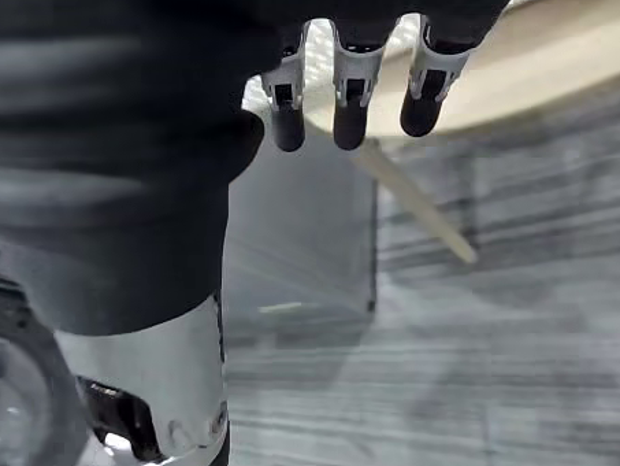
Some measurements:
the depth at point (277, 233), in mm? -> 506
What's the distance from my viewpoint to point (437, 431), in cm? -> 59.6
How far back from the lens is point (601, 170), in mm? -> 564
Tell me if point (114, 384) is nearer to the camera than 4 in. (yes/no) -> yes
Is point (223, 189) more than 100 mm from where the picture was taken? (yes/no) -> no
